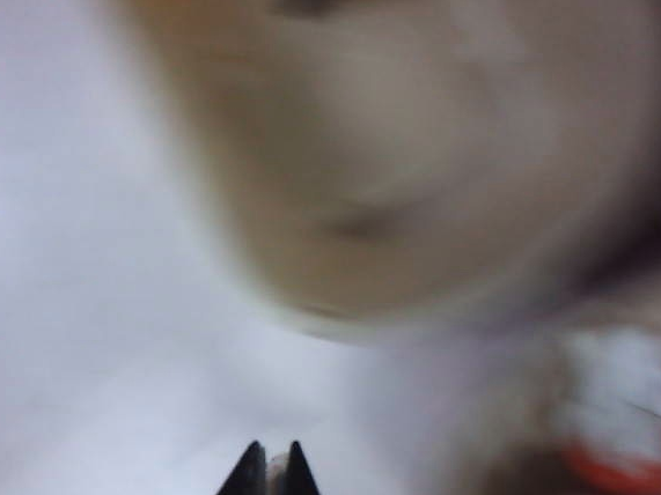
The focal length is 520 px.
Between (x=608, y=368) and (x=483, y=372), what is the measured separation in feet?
0.12

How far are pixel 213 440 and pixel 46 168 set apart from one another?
10.7 centimetres

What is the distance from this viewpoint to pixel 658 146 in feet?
0.52

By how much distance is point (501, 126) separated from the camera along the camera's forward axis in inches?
6.41

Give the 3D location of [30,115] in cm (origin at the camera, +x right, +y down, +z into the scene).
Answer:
(-9.9, -4.4, 17.5)

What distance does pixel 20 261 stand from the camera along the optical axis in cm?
17.9

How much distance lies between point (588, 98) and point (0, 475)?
0.23 metres

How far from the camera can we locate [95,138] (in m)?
0.17

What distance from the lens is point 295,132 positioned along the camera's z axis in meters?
0.17

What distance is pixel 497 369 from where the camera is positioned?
17.2 cm

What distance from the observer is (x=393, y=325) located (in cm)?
17.4

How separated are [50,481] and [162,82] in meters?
0.14

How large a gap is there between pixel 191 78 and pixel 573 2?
0.12 metres

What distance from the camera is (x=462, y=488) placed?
0.18 m

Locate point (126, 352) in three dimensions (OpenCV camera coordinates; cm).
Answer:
(-6.9, 3.6, 17.9)

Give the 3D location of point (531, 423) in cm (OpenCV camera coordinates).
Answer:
(6.4, 5.6, 16.9)

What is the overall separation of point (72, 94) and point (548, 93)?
5.97 inches

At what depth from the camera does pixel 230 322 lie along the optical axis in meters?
0.18
